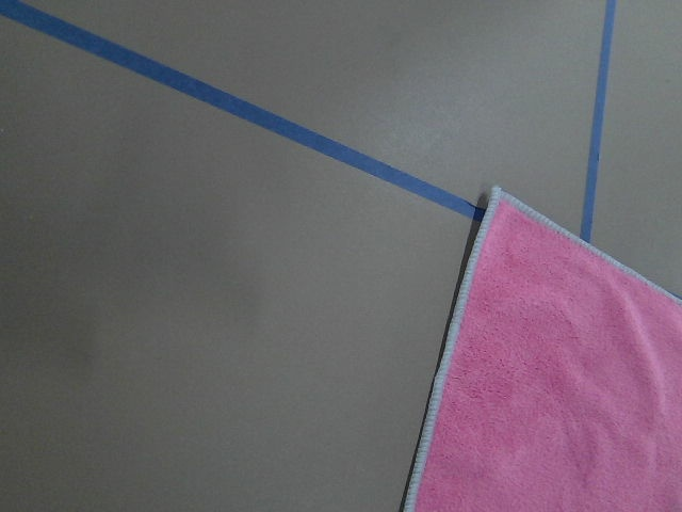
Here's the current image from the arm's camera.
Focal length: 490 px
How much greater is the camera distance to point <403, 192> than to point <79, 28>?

6.0 cm

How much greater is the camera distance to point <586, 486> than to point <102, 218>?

8.6 cm

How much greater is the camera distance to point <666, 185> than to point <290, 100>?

12.1 cm

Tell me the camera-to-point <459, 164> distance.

31.7 cm

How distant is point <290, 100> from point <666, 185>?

31.6 cm

